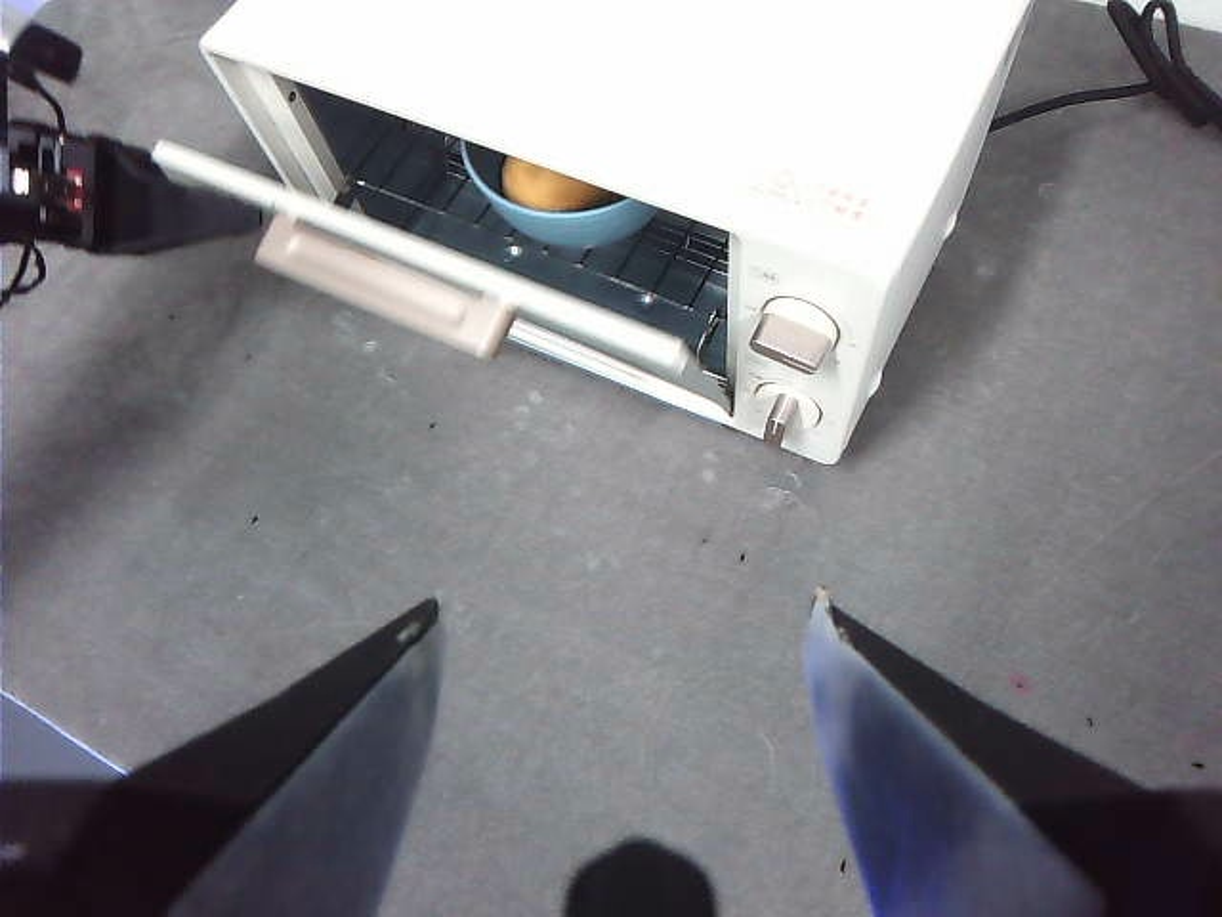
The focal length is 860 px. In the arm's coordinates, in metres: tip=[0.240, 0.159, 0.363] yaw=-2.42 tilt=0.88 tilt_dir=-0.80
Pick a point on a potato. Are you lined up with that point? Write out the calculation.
Potato: pixel (552, 186)
Spot straight below the gripper: (652, 844)
Error right in the picture: about -0.043 m
Error up in the picture: about 0.264 m
Picture right, in the arm's axes = (cos(yaw), sin(yaw)) = (cos(-2.42), sin(-2.42)) = (-0.751, -0.661)
Picture up, in the arm's axes = (-sin(yaw), cos(yaw)) = (0.661, -0.751)
Move = error right * picture right + error up * picture up = -0.043 * (-0.751, -0.661) + 0.264 * (0.661, -0.751) = (0.207, -0.170) m
Goal = tip + move = (0.240, 0.159) + (0.207, -0.170) = (0.447, -0.011) m
Distance to move = sqrt(0.207^2 + (-0.170)^2) = 0.268 m
Lined up (within 0.02 m)? 0.268 >= 0.02, so no
